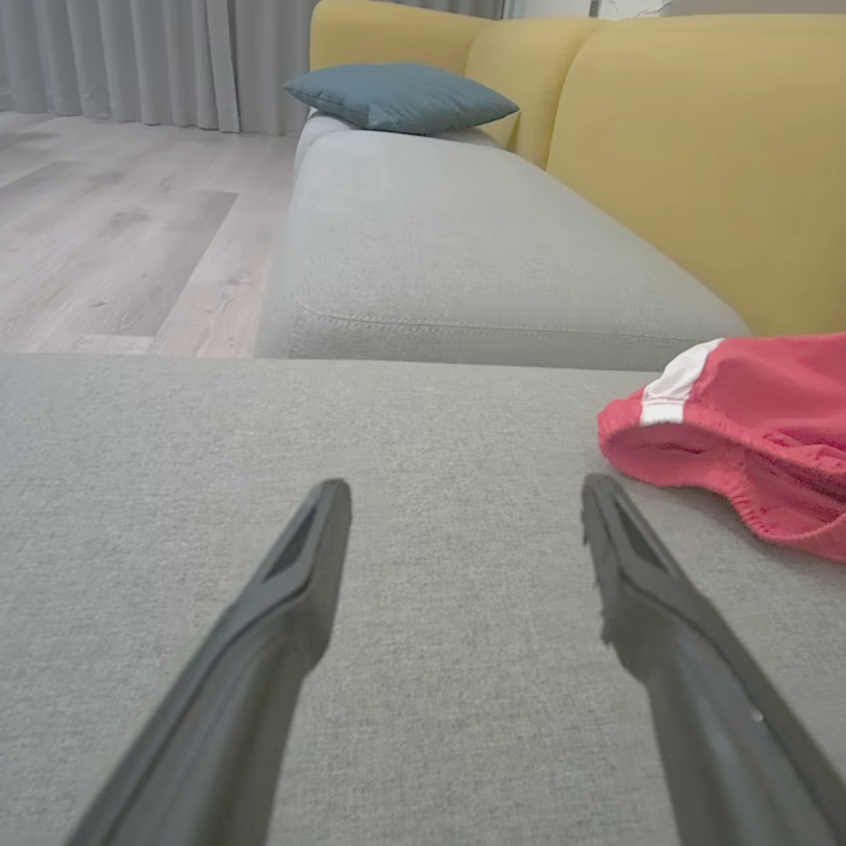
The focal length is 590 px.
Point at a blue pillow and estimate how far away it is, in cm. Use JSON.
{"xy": [400, 98], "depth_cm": 147.0}
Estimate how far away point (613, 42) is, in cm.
120.3
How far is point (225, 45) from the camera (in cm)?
295.0
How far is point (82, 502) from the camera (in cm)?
25.3
